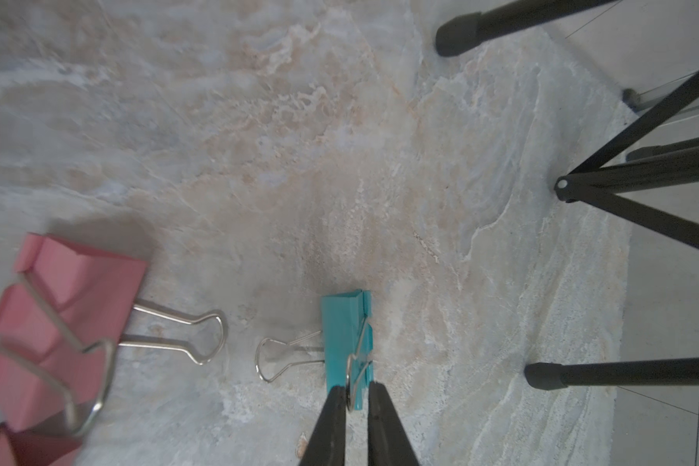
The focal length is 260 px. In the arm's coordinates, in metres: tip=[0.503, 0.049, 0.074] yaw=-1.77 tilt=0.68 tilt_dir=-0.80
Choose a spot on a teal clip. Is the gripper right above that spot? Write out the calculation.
Teal clip: at (345, 334)
Where the gripper would land: (325, 360)
Gap right in the picture ~ 0.009 m
Gap up in the picture ~ 0.013 m
Picture right, in the arm's axes = (cos(yaw), sin(yaw)) = (cos(-1.77), sin(-1.77)) = (-0.198, -0.980)
Picture up, in the arm's axes = (-sin(yaw), cos(yaw)) = (0.980, -0.198)
Move = gap right * picture right + gap up * picture up = 0.009 * (-0.198, -0.980) + 0.013 * (0.980, -0.198) = (0.011, -0.011) m
Target = tip + move = (0.503, 0.049) + (0.011, -0.011) = (0.514, 0.038) m
Distance to move = sqrt(0.011**2 + (-0.011)**2) = 0.016 m
Lined up (within 0.02 m)? 0.016 < 0.02, so yes
